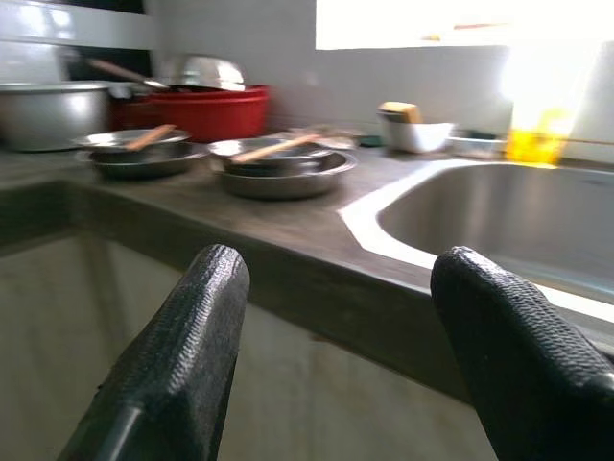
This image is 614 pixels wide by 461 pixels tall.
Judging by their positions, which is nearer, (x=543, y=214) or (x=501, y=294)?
(x=501, y=294)

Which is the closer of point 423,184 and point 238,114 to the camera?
point 423,184

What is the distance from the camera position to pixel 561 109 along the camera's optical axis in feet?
1.96

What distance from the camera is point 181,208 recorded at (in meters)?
0.42

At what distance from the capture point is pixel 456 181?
0.62 metres

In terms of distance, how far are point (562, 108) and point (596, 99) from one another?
7.0 cm

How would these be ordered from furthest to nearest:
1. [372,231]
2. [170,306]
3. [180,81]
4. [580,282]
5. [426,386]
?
[180,81]
[580,282]
[372,231]
[426,386]
[170,306]

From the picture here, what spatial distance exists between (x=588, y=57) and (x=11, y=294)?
0.92 m

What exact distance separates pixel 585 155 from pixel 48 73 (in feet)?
3.87

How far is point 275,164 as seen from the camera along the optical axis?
0.43m

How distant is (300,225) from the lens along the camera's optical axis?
37.9 cm

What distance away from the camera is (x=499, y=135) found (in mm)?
704

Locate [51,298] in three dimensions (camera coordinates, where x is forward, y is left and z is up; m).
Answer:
(0.573, 0.381, -0.109)

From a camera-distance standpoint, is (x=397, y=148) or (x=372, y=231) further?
(x=397, y=148)

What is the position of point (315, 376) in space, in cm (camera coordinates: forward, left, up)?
(38.6, -0.7, -15.0)

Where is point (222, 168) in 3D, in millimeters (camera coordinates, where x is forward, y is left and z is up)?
(455, 100, 65)

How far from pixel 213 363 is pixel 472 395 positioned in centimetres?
5.6

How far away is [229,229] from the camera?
0.37m

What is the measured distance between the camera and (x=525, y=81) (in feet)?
2.17

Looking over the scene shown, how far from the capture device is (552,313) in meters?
0.07

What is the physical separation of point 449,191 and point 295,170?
28.8 cm

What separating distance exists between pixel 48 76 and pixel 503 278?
1180mm

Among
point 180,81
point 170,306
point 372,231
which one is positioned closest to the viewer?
point 170,306
